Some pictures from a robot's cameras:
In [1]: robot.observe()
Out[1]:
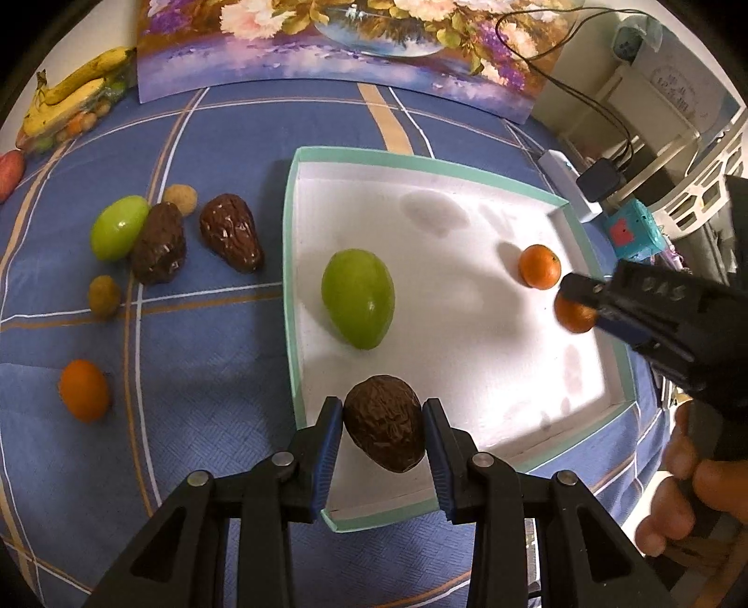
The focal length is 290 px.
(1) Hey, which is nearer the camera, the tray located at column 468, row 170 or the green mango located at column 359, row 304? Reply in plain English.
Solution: The green mango sits closer.
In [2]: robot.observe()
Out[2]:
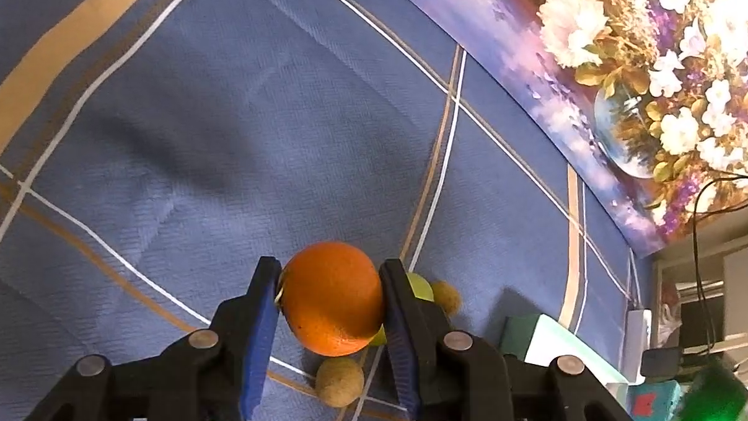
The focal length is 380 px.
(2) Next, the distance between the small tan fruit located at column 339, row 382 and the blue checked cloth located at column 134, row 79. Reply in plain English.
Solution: About 0.179m, straight-line.
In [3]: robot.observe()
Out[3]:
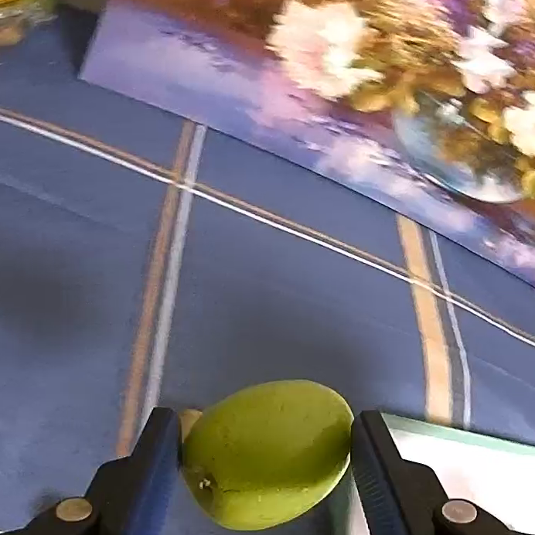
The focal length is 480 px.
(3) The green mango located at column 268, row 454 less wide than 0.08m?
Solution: yes
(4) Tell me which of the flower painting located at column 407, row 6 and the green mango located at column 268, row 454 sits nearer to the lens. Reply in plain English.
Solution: The green mango is closest.
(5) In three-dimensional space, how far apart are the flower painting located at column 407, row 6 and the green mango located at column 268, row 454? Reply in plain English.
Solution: 0.309m or so.
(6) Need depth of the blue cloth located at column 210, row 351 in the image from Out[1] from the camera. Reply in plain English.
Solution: Maybe 0.142m.
